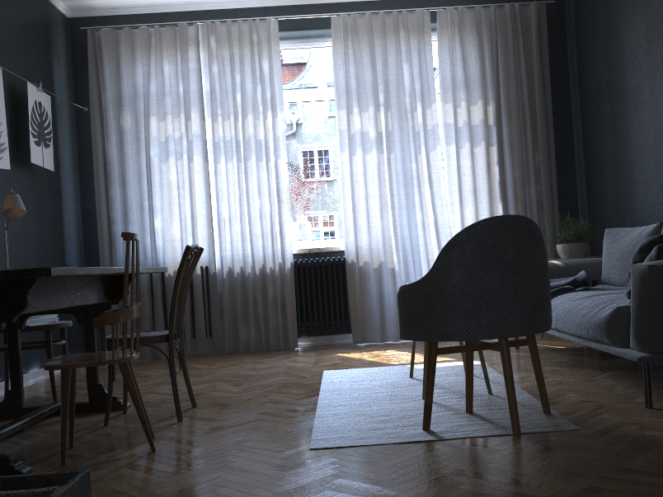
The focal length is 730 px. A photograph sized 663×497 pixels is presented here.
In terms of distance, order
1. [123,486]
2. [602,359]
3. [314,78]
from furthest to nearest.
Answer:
[314,78] → [602,359] → [123,486]

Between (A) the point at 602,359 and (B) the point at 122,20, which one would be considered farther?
(B) the point at 122,20

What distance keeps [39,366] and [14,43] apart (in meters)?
2.30

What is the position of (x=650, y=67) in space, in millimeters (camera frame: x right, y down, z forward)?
(2084, -1187, 4709)

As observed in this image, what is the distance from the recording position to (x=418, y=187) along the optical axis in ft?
20.0

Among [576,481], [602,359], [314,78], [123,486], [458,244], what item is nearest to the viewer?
[576,481]

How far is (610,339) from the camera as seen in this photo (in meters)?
3.18

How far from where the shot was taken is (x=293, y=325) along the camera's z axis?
612 centimetres

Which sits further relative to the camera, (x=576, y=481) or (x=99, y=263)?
(x=99, y=263)

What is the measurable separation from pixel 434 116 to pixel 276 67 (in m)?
1.39

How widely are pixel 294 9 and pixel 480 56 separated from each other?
1.65 m

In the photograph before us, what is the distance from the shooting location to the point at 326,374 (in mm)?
4503

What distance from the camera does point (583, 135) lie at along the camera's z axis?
6.08 meters

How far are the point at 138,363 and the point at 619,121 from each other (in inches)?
163

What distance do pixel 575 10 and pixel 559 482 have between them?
5.03 meters

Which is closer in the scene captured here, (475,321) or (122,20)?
(475,321)

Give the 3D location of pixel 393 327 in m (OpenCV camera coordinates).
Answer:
(0.52, 0.66, 6.05)

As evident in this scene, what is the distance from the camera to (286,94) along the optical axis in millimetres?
6537

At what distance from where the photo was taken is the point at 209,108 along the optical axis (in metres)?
6.18

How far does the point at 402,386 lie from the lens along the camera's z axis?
3868 millimetres

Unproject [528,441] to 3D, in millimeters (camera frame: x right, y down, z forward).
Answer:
(695, 682, 2547)

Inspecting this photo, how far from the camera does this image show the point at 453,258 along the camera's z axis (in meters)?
2.68

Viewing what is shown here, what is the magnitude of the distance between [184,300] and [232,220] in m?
2.52
